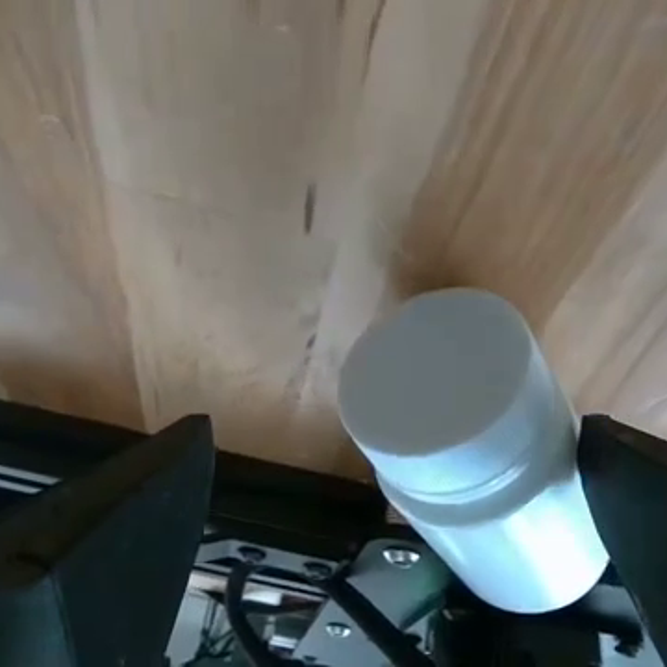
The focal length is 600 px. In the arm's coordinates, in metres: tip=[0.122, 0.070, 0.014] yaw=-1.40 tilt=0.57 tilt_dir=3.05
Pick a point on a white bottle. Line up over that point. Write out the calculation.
White bottle: pixel (458, 419)
Going straight down, the gripper lands at: (407, 436)
Error right in the image ≈ 0.007 m
Error up in the image ≈ 0.013 m
Image right, in the arm's axes = (cos(yaw), sin(yaw)) = (cos(-1.40), sin(-1.40)) = (0.170, -0.985)
Image up, in the arm's axes = (-sin(yaw), cos(yaw)) = (0.985, 0.170)
Move = error right * image right + error up * image up = 0.007 * (0.170, -0.985) + 0.013 * (0.985, 0.170) = (0.014, -0.005) m
Goal = tip + move = (0.122, 0.070) + (0.014, -0.005) = (0.136, 0.065) m
Distance to move = sqrt(0.014^2 + (-0.005)^2) = 0.015 m
Lined up already (within 0.02 m)? 0.015 < 0.02, so yes
